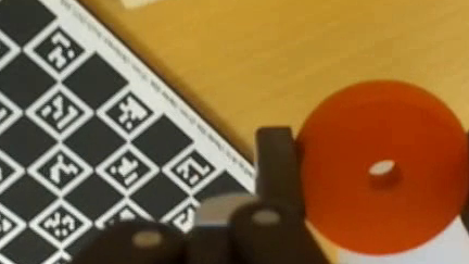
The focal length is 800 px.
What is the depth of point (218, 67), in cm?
33.3
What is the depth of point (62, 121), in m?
0.33
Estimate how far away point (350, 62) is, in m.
0.34
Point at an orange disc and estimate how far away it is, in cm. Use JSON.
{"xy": [382, 135], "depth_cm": 16.6}
